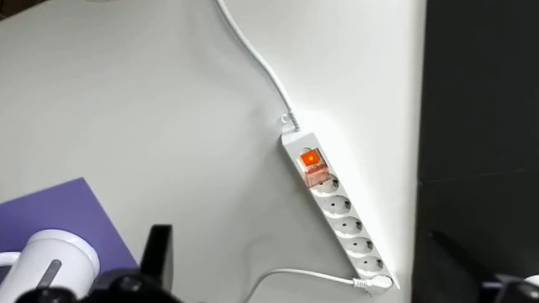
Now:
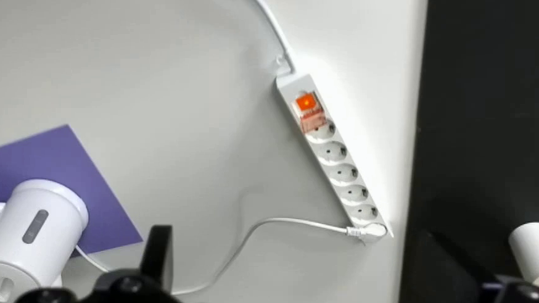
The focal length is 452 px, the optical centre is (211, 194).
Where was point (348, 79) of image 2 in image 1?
[349, 136]
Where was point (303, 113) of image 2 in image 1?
[307, 168]
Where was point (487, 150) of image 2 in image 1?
[488, 204]
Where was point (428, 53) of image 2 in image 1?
[426, 113]
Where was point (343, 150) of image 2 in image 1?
[347, 203]
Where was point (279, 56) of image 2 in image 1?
[284, 115]
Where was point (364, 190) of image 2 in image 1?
[369, 243]
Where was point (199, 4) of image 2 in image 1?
[208, 69]
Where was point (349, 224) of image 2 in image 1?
[356, 275]
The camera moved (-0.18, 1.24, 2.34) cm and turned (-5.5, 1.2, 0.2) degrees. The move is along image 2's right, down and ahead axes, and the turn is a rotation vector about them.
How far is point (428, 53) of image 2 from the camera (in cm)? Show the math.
In image 1: (426, 113)
Lens distortion: small
With the camera's turn undone = (426, 113) rotated by (5.5, -1.2, -0.2) degrees = (419, 68)
Parallax in y = 68 - 53 = 15 px
Pixels from centre = 68 - 194 = -126 px
Depth = (focal length · move down - pixels from centre · move ahead) / parallax = (452 · 1.24 - (-126) · 2.34) / 15 = (560.48 - (-294.84)) / 15 = 855.32 / 15 = 57.0 cm
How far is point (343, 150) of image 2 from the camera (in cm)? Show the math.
In image 1: (347, 203)
Lens distortion: small
With the camera's turn undone = (347, 203) rotated by (5.5, -1.2, -0.2) degrees = (337, 159)
Parallax in y = 159 - 150 = 9 px, too small to triangulate
Estimated depth ≈ 64.1 cm
